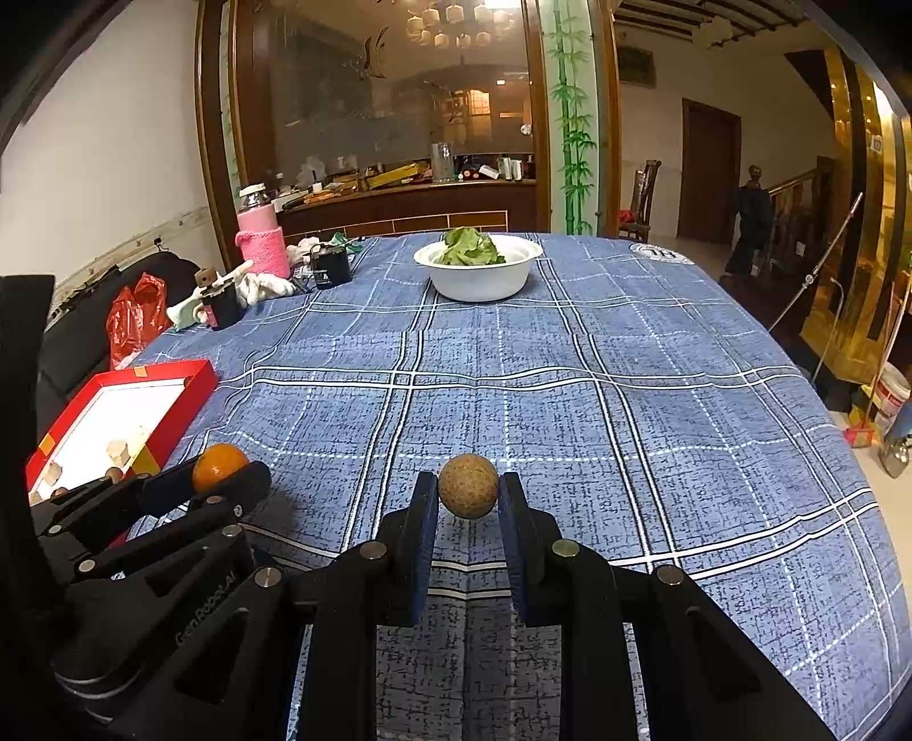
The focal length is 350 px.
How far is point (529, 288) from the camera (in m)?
0.415
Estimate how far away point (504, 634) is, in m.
0.121
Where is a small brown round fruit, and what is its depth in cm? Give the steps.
Location: (468, 485)
Edge pixels: (468, 453), (468, 520)
Size in pixels = 520 - 453 = 67 px
Real size ≈ 2.3 cm
Depth = focal length * real size / size in pixels = 350 * 2.3 / 67 = 12.0 cm
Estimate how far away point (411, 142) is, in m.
1.102
